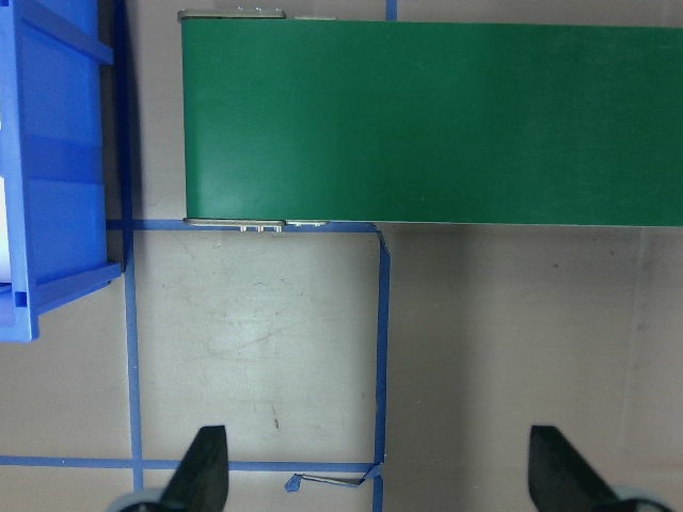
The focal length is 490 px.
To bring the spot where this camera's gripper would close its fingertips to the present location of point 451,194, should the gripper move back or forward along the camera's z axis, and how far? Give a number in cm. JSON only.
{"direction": "forward", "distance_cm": 22.6}

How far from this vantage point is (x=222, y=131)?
380 mm

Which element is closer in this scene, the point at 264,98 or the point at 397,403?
the point at 264,98

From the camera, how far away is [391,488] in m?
0.49

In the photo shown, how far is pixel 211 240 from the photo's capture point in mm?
460

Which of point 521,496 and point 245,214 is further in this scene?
point 521,496

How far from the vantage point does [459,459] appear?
490 mm

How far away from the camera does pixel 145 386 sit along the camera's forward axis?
0.48 metres

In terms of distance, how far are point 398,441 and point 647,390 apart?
0.25m

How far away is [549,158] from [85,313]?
1.422 feet

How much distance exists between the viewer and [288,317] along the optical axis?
0.47 meters

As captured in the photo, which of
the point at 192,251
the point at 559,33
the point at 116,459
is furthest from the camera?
the point at 116,459

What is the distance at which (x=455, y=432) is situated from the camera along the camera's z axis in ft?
1.60

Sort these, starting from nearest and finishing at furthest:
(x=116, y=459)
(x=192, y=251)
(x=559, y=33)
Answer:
(x=559, y=33) < (x=192, y=251) < (x=116, y=459)

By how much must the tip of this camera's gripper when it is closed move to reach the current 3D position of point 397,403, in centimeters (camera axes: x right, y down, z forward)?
(3.9, 8.5, 32.2)

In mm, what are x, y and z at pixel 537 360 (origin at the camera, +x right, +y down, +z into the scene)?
(185, 98, 476)

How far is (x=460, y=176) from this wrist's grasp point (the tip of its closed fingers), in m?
0.27

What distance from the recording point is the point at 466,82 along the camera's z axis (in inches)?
14.81

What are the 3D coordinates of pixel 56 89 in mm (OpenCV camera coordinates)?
(-215, -126, 369)

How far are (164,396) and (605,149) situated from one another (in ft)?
1.47

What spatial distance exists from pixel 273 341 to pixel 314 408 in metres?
0.08

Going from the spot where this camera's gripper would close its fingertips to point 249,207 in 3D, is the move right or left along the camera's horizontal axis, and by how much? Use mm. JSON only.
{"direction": "left", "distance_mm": 87}

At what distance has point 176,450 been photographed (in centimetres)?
49.0

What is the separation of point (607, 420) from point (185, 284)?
1.412 feet

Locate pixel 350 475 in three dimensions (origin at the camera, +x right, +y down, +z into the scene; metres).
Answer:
(0.006, 0.216, 0.492)

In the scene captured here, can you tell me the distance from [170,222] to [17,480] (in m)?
0.31

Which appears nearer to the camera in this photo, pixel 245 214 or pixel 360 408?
pixel 245 214
